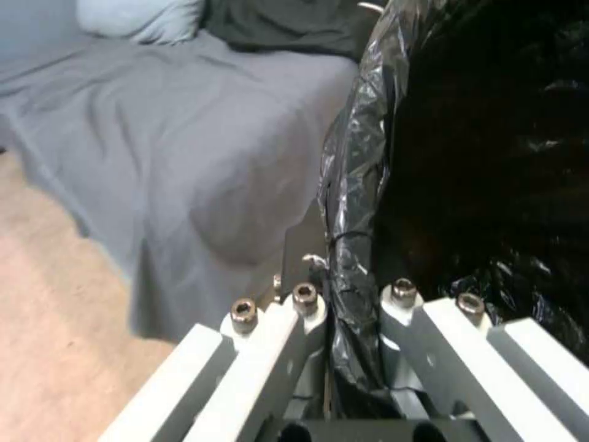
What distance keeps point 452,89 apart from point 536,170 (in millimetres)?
74

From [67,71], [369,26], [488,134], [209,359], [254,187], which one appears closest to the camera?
[209,359]

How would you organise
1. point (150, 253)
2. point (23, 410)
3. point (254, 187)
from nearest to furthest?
point (150, 253) < point (254, 187) < point (23, 410)

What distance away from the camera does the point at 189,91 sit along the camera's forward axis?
24.19 inches

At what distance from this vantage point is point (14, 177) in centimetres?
116.8

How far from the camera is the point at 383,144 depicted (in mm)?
106

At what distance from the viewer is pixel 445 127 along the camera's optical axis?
0.176 metres

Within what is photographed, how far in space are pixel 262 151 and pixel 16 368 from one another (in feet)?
2.052

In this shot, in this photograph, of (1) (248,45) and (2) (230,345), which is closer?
(2) (230,345)

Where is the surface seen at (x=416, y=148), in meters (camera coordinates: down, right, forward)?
(-0.035, 0.073, 0.179)

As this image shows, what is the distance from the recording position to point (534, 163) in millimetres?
184

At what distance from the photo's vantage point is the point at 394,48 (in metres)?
0.113

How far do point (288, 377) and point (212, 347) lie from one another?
0.069 feet

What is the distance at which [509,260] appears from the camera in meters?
0.206

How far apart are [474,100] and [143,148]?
0.452 metres

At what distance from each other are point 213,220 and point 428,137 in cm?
30.8

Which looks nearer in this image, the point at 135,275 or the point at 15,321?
the point at 135,275

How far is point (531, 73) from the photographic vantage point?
160mm

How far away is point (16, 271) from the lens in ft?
2.677

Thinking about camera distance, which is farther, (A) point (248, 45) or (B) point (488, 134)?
(A) point (248, 45)

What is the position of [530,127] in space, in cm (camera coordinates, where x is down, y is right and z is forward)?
(-4.4, 13.8, 17.6)

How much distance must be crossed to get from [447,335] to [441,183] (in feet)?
0.454

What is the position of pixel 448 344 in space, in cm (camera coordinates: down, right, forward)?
(2.1, 3.7, 7.4)
